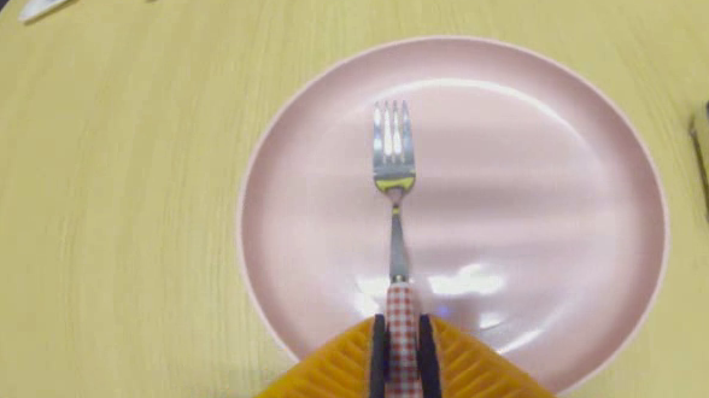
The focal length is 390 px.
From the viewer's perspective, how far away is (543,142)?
185 millimetres

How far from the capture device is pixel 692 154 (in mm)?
174

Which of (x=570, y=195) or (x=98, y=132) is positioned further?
(x=98, y=132)

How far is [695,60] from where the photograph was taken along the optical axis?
0.198 meters

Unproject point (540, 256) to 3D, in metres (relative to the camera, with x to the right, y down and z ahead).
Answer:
(0.086, 0.033, 0.166)

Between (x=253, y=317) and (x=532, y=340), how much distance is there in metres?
0.129

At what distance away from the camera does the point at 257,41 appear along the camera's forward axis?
0.794 feet

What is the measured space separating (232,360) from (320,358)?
0.256 ft

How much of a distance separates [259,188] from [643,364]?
0.702 ft

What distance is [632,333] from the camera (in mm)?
127

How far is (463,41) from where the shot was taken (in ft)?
0.626

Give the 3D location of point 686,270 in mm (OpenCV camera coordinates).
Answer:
(176, 53, 150)

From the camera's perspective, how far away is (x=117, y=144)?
0.223 meters

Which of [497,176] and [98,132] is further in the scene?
[98,132]

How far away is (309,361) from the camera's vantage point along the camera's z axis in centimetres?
11.5

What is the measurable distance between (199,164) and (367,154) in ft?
0.318

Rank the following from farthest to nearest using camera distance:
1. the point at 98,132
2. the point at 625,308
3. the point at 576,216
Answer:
the point at 98,132 → the point at 576,216 → the point at 625,308

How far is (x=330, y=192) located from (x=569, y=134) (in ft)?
0.432

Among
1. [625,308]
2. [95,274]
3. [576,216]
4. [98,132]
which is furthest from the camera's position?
[98,132]

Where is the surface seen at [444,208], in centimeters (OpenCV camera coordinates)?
(4.2, 0.5, 18.1)

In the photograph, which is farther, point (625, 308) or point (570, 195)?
point (570, 195)

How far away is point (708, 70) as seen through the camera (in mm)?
194

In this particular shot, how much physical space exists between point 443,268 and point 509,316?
40mm
